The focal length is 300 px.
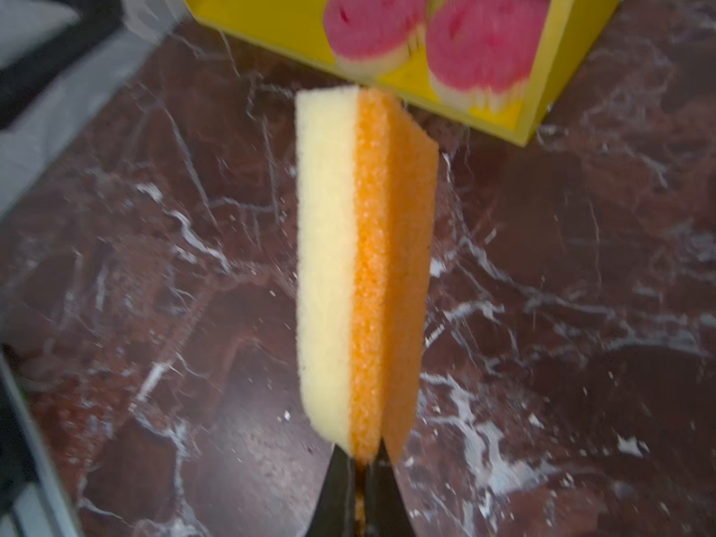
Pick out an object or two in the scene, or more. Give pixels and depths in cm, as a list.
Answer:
- orange-faced yellow sponge [364,260]: 6.8 cm

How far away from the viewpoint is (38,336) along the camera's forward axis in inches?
13.15

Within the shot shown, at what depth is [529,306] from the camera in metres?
0.22

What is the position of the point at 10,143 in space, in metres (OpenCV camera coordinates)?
(-0.520, -0.176, 0.449)

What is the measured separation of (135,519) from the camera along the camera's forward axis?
0.789 feet

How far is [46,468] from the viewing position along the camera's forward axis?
0.28 m

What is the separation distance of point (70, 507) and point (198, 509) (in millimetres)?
131

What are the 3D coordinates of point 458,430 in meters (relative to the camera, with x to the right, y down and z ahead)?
(0.068, 0.103, 0.206)

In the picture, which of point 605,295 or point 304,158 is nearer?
point 304,158

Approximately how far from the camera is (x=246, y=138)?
1.156ft

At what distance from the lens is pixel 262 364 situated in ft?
0.84

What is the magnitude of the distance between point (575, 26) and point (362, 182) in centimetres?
22.6

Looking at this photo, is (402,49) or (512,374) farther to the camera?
(402,49)

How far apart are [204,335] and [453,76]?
0.30m

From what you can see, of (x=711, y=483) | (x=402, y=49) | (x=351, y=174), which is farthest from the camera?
(x=402, y=49)

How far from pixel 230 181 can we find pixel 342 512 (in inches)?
13.24

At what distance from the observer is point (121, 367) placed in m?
0.29

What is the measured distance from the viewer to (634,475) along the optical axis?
177 mm
